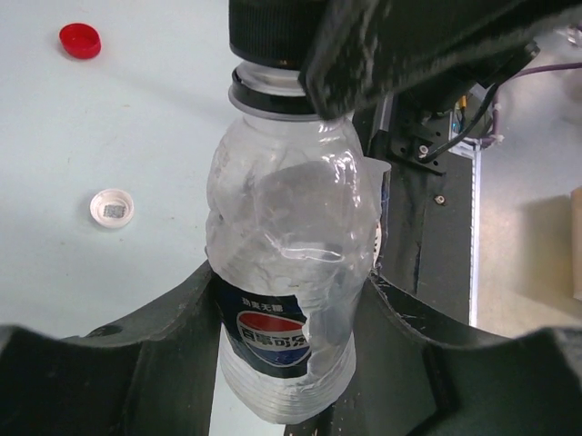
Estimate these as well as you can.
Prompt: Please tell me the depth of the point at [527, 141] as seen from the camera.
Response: About 0.452 m

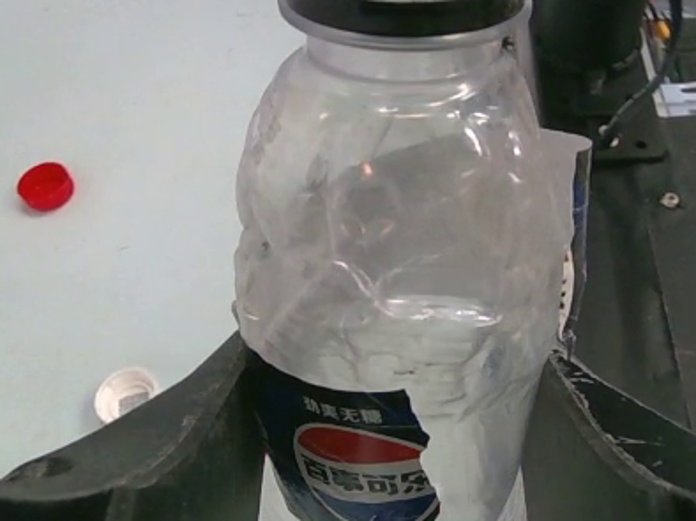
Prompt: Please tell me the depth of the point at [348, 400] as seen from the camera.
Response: About 0.103 m

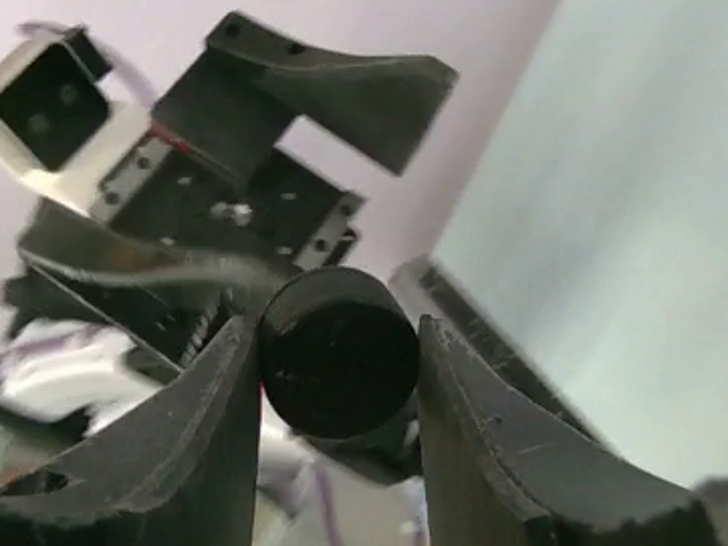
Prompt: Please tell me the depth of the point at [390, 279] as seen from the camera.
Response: About 0.885 m

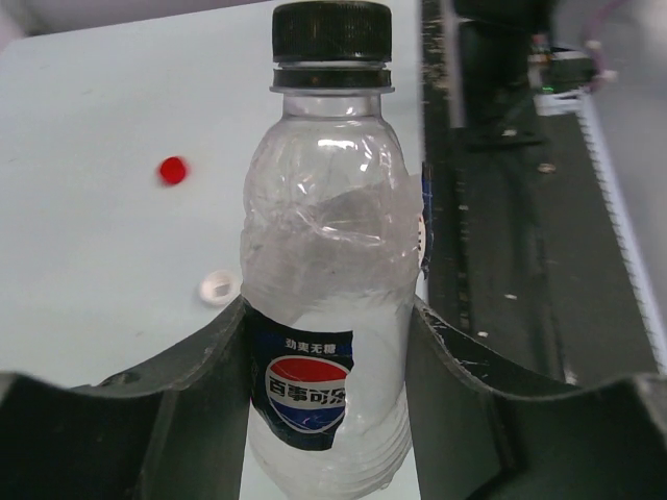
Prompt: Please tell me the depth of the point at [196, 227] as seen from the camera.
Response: About 0.408 m

